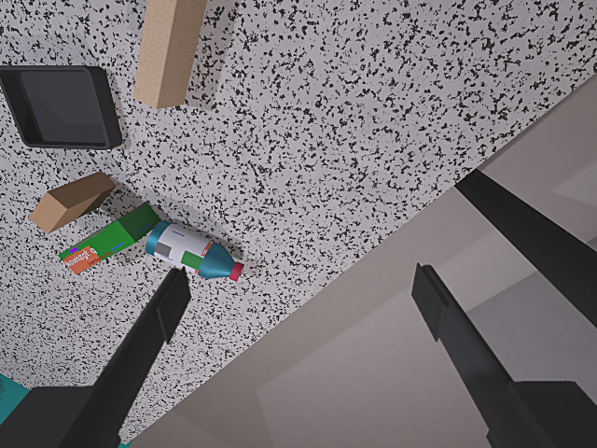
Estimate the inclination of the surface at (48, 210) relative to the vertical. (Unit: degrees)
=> 90 degrees
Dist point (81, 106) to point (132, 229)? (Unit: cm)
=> 18.3 cm
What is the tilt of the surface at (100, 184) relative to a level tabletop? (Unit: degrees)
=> 90 degrees
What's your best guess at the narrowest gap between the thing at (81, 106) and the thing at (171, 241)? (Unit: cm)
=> 12.0 cm
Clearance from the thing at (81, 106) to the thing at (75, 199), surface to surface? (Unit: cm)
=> 3.8 cm
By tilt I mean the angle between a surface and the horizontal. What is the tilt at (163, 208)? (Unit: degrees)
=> 0 degrees
